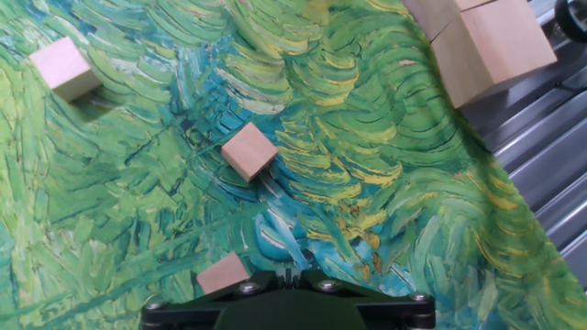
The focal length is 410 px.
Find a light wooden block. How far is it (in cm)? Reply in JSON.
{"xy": [227, 273], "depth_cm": 28.0}
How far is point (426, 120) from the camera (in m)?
0.35
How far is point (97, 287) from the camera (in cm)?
29.3
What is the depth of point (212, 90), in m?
0.33
